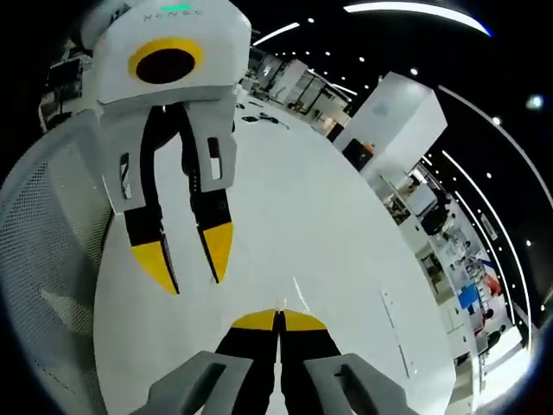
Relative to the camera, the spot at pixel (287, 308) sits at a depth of 261 millimeters.
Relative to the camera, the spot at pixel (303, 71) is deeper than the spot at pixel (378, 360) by 3851 millimeters.
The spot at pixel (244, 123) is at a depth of 704 millimeters.
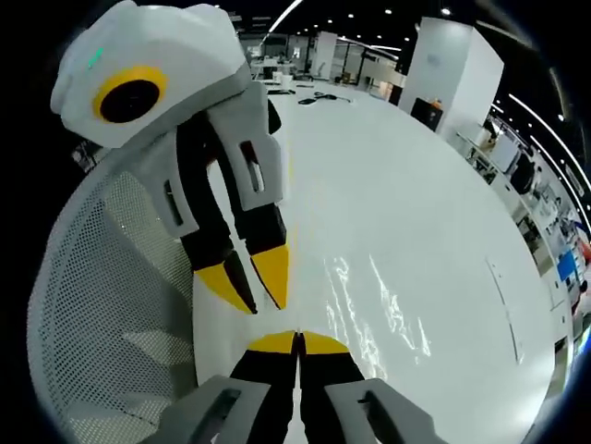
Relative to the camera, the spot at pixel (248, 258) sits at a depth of 239 millimeters.
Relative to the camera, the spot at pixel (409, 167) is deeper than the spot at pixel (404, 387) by 305 millimeters.
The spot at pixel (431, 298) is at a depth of 233 millimeters.
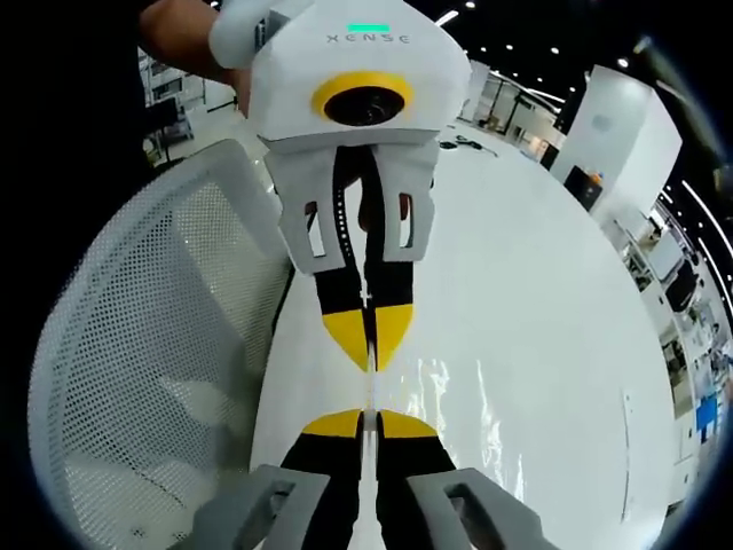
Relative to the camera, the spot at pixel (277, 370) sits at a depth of 201 millimeters.
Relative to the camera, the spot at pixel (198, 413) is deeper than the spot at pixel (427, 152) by 43 millimeters.
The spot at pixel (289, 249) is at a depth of 114 millimeters.
